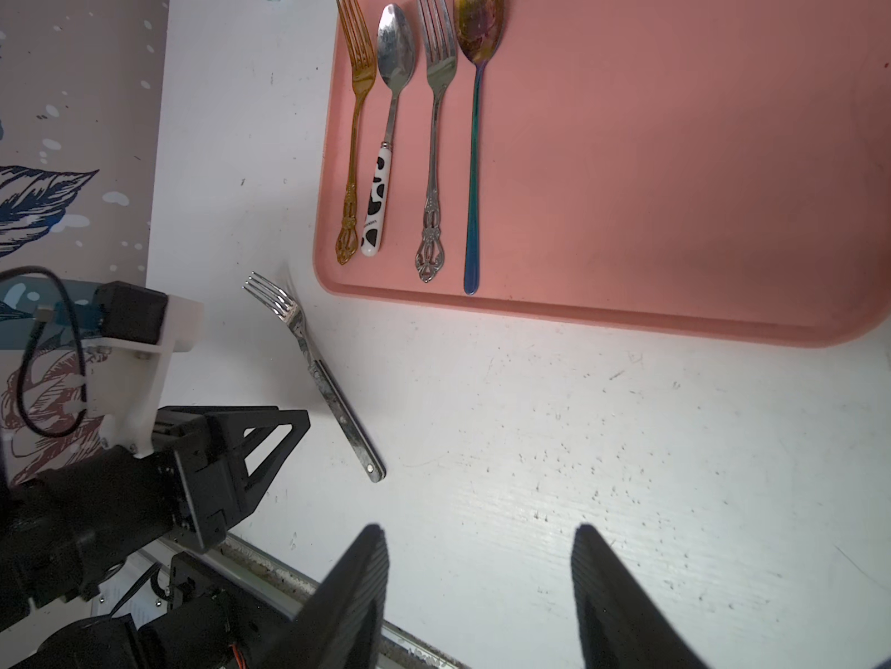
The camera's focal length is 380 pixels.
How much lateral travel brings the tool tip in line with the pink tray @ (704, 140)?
12.7 cm right, roughly.
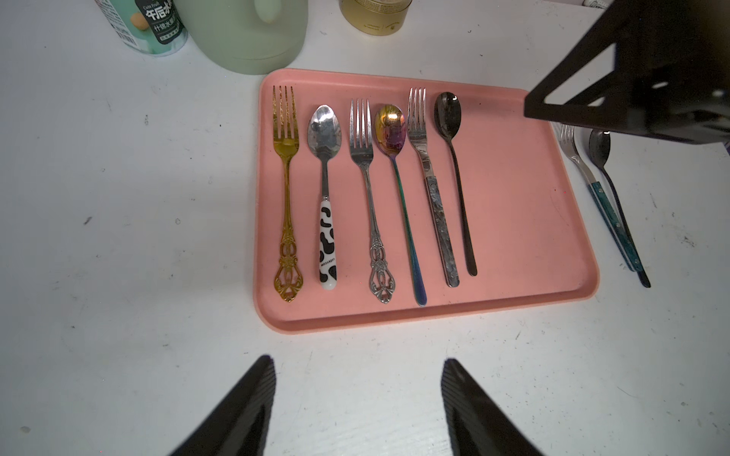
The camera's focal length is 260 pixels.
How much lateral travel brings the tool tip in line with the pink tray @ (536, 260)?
20.6 cm right, roughly.
